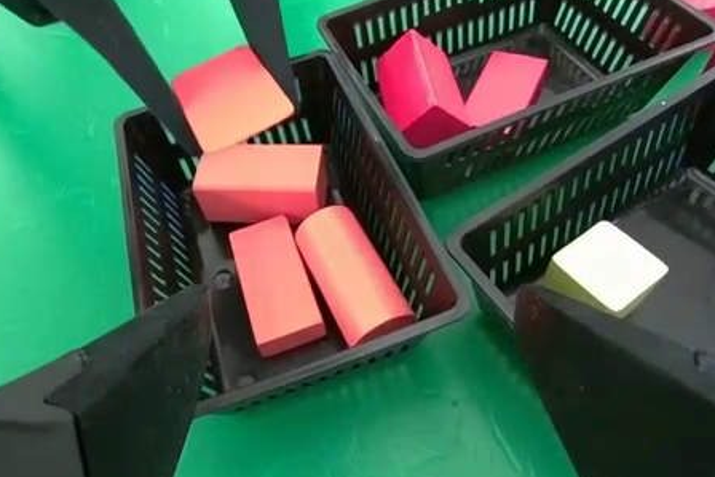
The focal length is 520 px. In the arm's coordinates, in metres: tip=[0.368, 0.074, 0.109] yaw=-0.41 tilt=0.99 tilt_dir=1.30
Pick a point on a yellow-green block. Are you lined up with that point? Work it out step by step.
Yellow-green block: at (604, 272)
Spot straight below the gripper: (406, 430)
Error right in the image: about 0.080 m
Error up in the image: about 0.047 m
Image right, in the arm's axes = (cos(yaw), sin(yaw)) = (cos(-0.41), sin(-0.41)) = (0.917, -0.399)
Image up, in the arm's axes = (-sin(yaw), cos(yaw)) = (0.399, 0.917)
Move = error right * image right + error up * image up = 0.080 * (0.917, -0.399) + 0.047 * (0.399, 0.917) = (0.092, 0.011) m
New position = tip + move = (0.368, 0.074) + (0.092, 0.011) = (0.460, 0.085) m
Distance to move = sqrt(0.092^2 + 0.011^2) = 0.093 m
Lined up (within 0.02 m)? 0.093 >= 0.02, so no
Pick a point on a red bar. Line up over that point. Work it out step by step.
Red bar: at (288, 326)
Spot straight below the gripper: (406, 430)
Error right in the image: about -0.043 m
Error up in the image: about 0.039 m
Image right, in the arm's axes = (cos(yaw), sin(yaw)) = (cos(-0.41), sin(-0.41)) = (0.917, -0.399)
Image up, in the arm's axes = (-sin(yaw), cos(yaw)) = (0.399, 0.917)
Move = error right * image right + error up * image up = -0.043 * (0.917, -0.399) + 0.039 * (0.399, 0.917) = (-0.024, 0.053) m
New position = tip + move = (0.368, 0.074) + (-0.024, 0.053) = (0.344, 0.127) m
Distance to move = sqrt((-0.024)^2 + 0.053^2) = 0.058 m
Lined up already (within 0.02 m)? 0.058 >= 0.02, so no
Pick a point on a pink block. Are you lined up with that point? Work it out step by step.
Pink block: at (418, 91)
Spot straight below the gripper: (406, 430)
Error right in the image: about 0.023 m
Error up in the image: about 0.144 m
Image right, in the arm's axes = (cos(yaw), sin(yaw)) = (cos(-0.41), sin(-0.41)) = (0.917, -0.399)
Image up, in the arm's axes = (-sin(yaw), cos(yaw)) = (0.399, 0.917)
Move = error right * image right + error up * image up = 0.023 * (0.917, -0.399) + 0.144 * (0.399, 0.917) = (0.079, 0.123) m
New position = tip + move = (0.368, 0.074) + (0.079, 0.123) = (0.447, 0.197) m
Distance to move = sqrt(0.079^2 + 0.123^2) = 0.146 m
Lined up (within 0.02 m)? 0.146 >= 0.02, so no
